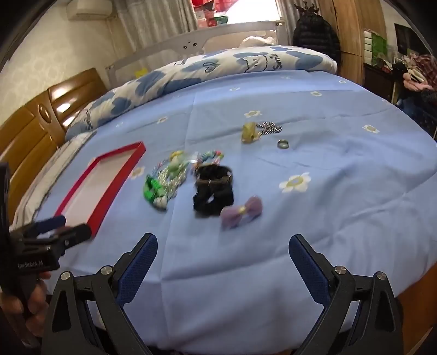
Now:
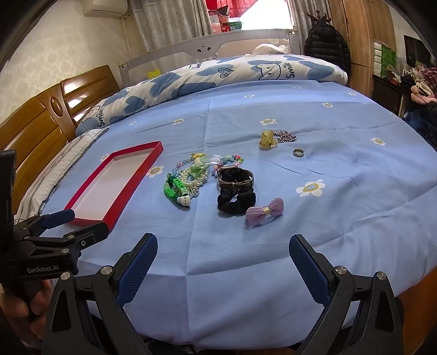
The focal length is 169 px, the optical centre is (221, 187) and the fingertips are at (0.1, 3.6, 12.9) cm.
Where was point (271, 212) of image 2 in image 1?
[249, 212]
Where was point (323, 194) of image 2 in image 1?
[309, 188]
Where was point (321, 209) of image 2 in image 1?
[306, 205]
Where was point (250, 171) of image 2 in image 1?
[230, 168]
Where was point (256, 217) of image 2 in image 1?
[232, 218]
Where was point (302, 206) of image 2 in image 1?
[284, 203]
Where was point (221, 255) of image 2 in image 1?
[196, 260]
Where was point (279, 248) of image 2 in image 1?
[258, 251]
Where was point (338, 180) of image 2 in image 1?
[326, 172]
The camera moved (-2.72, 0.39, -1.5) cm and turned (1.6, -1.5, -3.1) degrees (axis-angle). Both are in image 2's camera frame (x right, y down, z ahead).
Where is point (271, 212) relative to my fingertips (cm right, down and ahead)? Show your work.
Same point in image 1: (249, 212)
Lens distortion: too large to triangulate
Estimated depth ~ 19.9 cm
Right of the camera ~ 6.1 cm
Down from the camera ~ 3.0 cm
From the fingertips = (right, down, depth) - fingertips = (6.1, 3.0, 19.9) - (0.1, 3.6, 12.9) = (6.0, -0.6, 7.0) cm
Between the fingers? no
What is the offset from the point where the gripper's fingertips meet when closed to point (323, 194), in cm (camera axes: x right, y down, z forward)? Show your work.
Same point in image 1: (309, 188)
Lens distortion: too large to triangulate
Estimated depth ~ 20.6 cm
Right of the camera ~ 14.3 cm
Down from the camera ~ 0.9 cm
From the fingertips = (right, down, depth) - fingertips = (14.3, 0.9, 20.6) - (0.1, 3.6, 12.9) = (14.2, -2.7, 7.7) cm
Between the fingers? no
